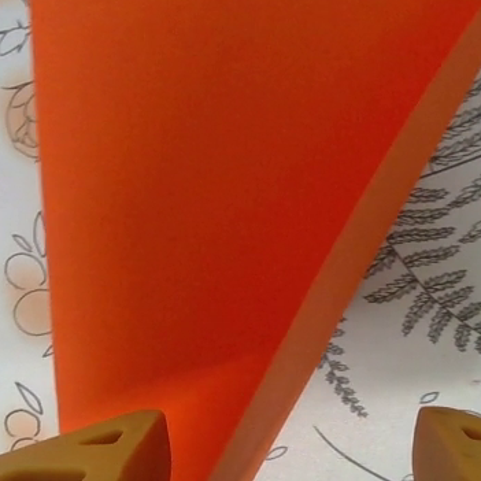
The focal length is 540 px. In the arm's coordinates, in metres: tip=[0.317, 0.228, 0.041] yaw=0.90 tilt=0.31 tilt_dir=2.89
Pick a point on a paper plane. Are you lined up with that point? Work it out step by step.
Paper plane: at (232, 187)
Where the gripper would land: (307, 376)
Offset right in the image ~ -0.014 m
Offset up in the image ~ 0.042 m
Image right, in the arm's axes = (cos(yaw), sin(yaw)) = (cos(0.90), sin(0.90)) = (0.622, 0.783)
Image up, in the arm's axes = (-sin(yaw), cos(yaw)) = (-0.783, 0.622)
Move = offset right * image right + offset up * image up = -0.014 * (0.622, 0.783) + 0.042 * (-0.783, 0.622) = (-0.042, 0.015) m
Goal = tip + move = (0.317, 0.228) + (-0.042, 0.015) = (0.275, 0.243) m
Length of the move = sqrt((-0.042)**2 + 0.015**2) = 0.045 m
Lined up (within 0.02 m)? 0.045 >= 0.02, so no
